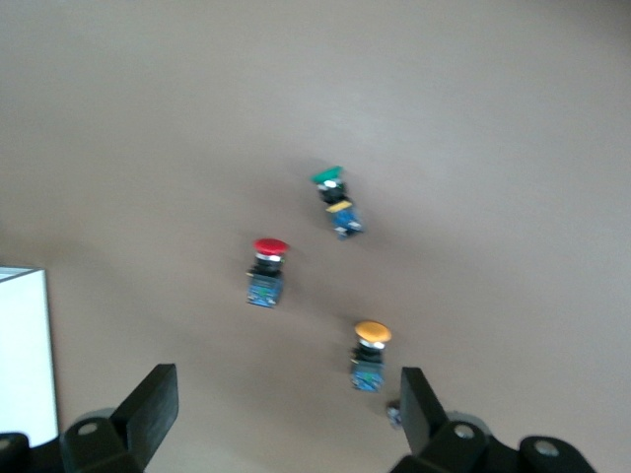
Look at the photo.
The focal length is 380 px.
Which of the orange cap at (372, 333) and point (73, 394) is at the greater distance from the camera? Point (73, 394)
How much is the distance from the orange cap at (372, 333) to point (309, 60)? (Unit: mm) Approximately 323 mm
please estimate depth for point (30, 408)
(Unit: mm) Approximately 507 mm
